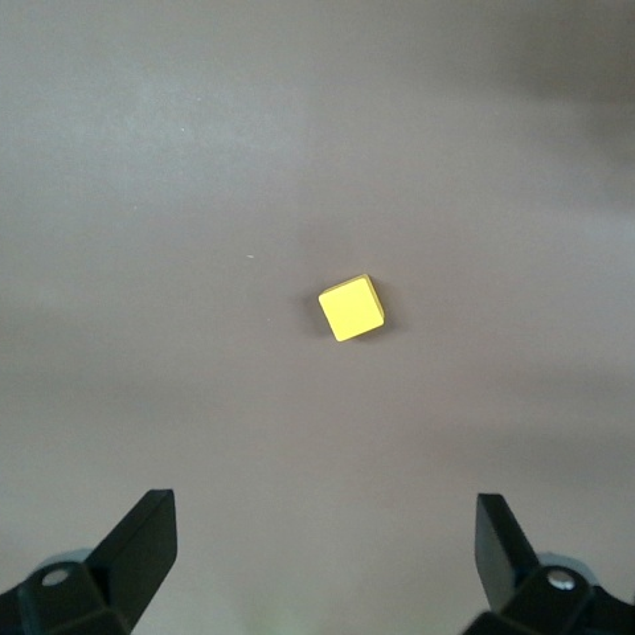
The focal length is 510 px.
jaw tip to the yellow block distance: 13.3 inches
